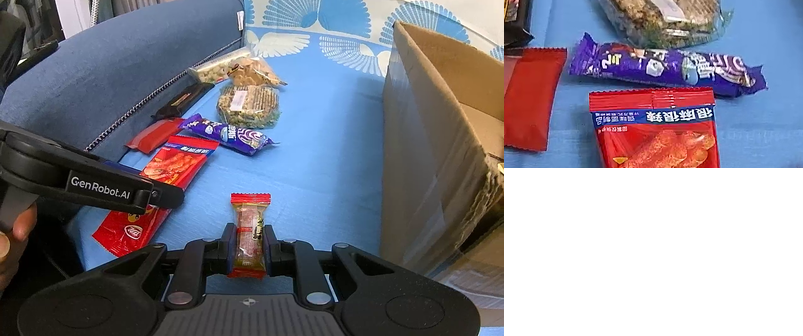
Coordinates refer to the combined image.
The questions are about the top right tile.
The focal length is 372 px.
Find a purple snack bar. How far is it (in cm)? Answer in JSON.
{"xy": [668, 68], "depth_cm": 21.5}
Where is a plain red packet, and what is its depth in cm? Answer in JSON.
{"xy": [508, 103], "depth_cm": 19.4}
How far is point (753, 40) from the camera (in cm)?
28.0
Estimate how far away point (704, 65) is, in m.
0.220
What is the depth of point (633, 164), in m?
0.162
